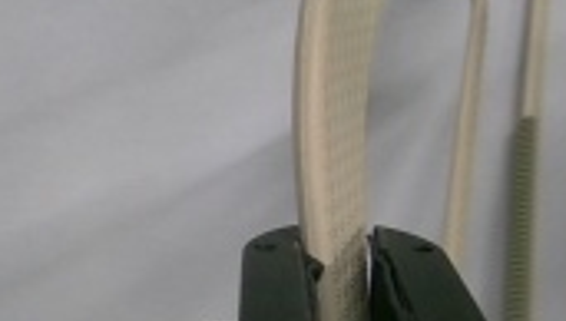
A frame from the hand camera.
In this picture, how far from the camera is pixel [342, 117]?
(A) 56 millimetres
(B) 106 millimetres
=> (B) 106 millimetres
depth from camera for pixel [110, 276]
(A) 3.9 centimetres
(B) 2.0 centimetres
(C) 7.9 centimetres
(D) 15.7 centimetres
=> (D) 15.7 centimetres
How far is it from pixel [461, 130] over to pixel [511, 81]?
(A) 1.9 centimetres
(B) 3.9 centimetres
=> (B) 3.9 centimetres
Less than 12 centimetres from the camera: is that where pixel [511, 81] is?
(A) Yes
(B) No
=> (B) No
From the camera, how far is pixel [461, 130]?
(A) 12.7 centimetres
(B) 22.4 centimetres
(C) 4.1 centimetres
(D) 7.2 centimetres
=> (B) 22.4 centimetres
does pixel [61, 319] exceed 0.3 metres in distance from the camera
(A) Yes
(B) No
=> (B) No
